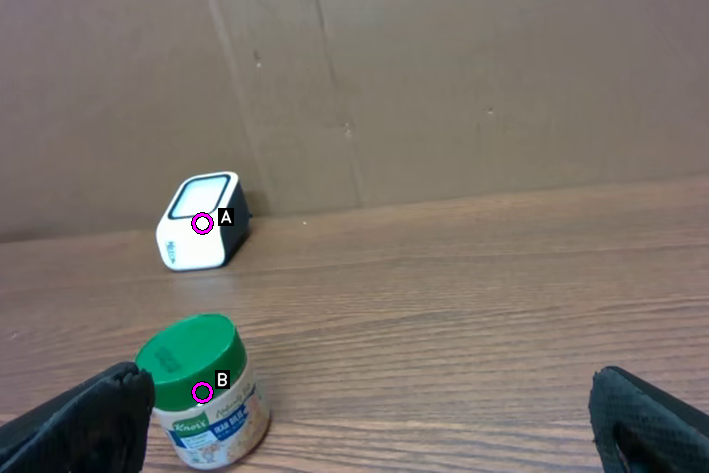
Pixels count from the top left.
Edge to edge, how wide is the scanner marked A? about 12.7 cm
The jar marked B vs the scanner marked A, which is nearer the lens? the jar
